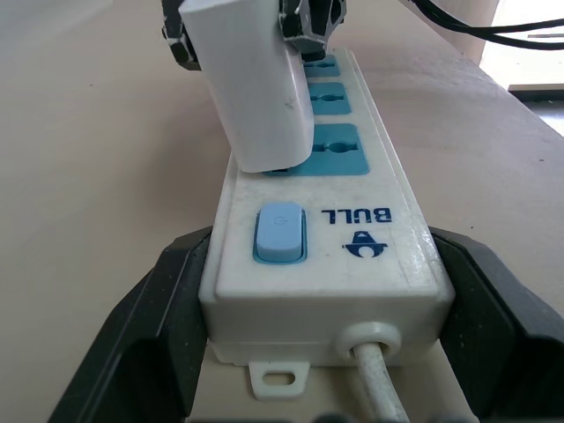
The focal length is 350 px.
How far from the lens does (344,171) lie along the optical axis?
108mm

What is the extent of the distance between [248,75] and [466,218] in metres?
0.105

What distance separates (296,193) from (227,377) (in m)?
0.055

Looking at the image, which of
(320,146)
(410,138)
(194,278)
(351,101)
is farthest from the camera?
(410,138)

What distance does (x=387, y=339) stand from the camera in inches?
3.15

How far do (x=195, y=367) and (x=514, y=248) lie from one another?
0.116 meters

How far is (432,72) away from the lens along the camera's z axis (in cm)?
24.9

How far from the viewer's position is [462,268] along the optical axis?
0.249 feet

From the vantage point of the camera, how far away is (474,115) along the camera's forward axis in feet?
0.656

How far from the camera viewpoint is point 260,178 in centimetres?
10.6

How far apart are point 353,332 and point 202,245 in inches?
1.68

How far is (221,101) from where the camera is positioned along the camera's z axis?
8.7 centimetres

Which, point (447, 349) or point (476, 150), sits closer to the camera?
point (447, 349)

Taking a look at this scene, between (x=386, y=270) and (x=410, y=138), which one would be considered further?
(x=410, y=138)

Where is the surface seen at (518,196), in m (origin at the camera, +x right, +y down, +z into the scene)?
(0.100, -0.007, 0.146)

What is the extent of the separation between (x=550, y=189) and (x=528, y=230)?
0.109 ft

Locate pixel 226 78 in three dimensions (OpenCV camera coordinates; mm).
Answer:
(-13, -32, 82)

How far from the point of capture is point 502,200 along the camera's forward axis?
14.4 centimetres

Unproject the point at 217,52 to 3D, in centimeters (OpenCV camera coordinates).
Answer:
(-1.5, -3.6, 7.7)

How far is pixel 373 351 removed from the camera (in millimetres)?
81

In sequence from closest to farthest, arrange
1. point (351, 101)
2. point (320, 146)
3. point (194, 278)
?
point (194, 278)
point (320, 146)
point (351, 101)

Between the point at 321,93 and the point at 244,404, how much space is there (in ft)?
0.404

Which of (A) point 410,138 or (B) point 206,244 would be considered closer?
(B) point 206,244
